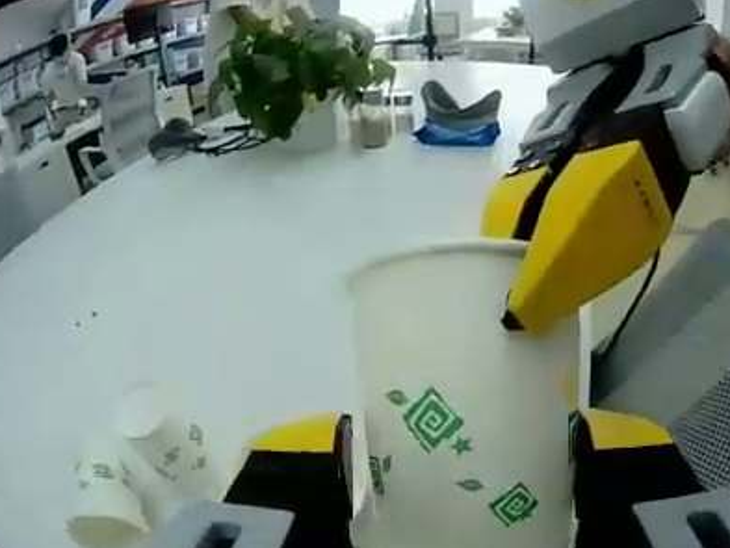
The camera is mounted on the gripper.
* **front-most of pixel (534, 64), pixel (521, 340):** pixel (521, 340)
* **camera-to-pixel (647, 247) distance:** 0.077 meters
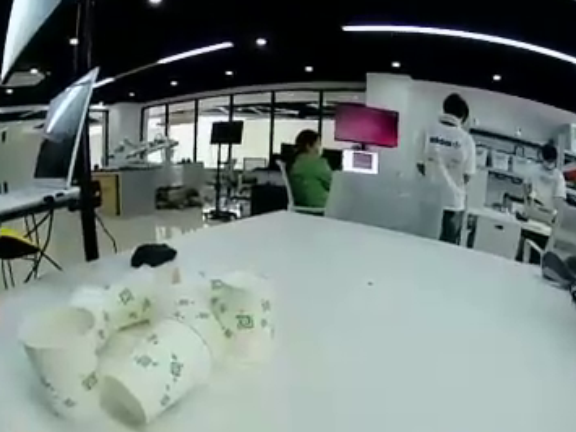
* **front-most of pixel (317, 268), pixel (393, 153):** pixel (317, 268)
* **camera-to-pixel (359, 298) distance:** 0.548 meters
